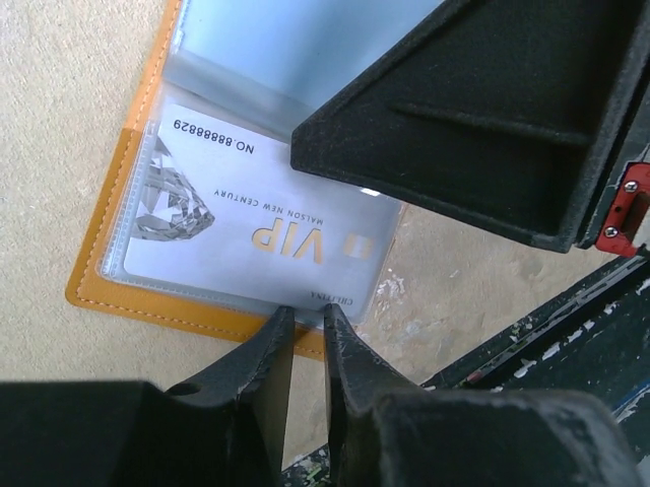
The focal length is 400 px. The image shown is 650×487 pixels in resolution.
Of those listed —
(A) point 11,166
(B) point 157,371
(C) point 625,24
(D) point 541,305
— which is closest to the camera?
(C) point 625,24

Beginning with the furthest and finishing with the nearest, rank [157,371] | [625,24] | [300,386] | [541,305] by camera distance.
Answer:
[541,305] > [300,386] > [157,371] > [625,24]

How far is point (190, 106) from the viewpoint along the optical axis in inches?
5.03

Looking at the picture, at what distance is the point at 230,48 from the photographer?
0.418 feet

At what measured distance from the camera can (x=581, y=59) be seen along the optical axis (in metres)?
0.082

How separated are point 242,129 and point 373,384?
3.76 inches

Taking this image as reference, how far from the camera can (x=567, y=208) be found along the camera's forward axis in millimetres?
85

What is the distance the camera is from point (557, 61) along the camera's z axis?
0.275 ft

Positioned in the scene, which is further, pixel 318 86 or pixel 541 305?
pixel 541 305

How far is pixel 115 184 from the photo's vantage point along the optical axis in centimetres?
12.6

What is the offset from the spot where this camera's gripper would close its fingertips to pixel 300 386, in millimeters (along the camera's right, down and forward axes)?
(-4, 33, 16)

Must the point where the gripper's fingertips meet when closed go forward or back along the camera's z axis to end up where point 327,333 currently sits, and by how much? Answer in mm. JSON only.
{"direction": "back", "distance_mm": 34}

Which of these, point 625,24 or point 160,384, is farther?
point 160,384

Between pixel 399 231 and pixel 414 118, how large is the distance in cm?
6.7

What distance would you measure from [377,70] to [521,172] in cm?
4.4

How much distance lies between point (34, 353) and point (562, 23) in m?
0.174

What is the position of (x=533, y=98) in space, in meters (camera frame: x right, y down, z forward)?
(0.046, -0.033, 0.088)

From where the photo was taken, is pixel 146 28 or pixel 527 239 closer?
pixel 527 239

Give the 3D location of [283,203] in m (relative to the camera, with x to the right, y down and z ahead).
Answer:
(-0.016, -0.015, 0.141)

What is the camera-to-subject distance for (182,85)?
0.126m

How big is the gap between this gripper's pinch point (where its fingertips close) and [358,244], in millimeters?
33

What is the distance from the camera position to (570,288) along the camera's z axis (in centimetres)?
20.2

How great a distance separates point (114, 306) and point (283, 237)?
0.063 meters

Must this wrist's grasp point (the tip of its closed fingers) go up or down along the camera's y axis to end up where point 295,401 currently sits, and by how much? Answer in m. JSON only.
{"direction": "down", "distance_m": 0.040}

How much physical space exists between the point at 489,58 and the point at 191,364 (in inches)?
5.40

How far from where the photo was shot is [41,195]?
0.120 meters

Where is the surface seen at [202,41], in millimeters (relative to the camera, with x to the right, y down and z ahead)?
(-41, -66, 125)
